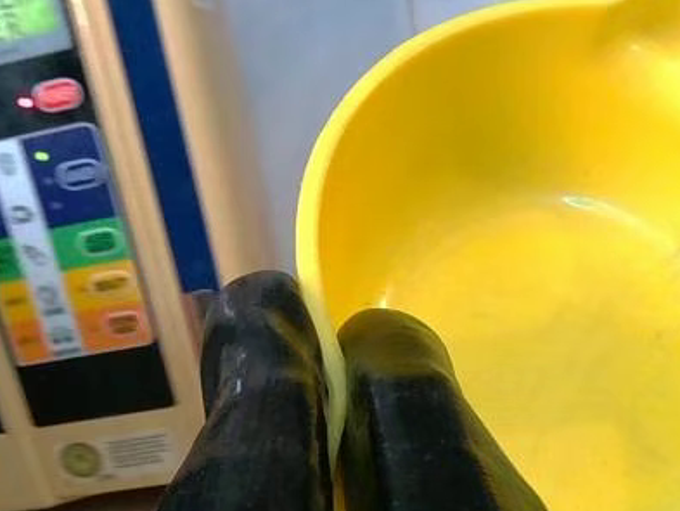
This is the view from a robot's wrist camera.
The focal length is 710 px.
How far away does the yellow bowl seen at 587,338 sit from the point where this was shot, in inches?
5.7

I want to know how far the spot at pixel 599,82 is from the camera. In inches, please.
5.8

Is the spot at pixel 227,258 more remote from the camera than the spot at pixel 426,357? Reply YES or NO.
YES.

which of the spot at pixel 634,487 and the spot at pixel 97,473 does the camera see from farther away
spot at pixel 97,473

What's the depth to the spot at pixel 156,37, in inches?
10.9

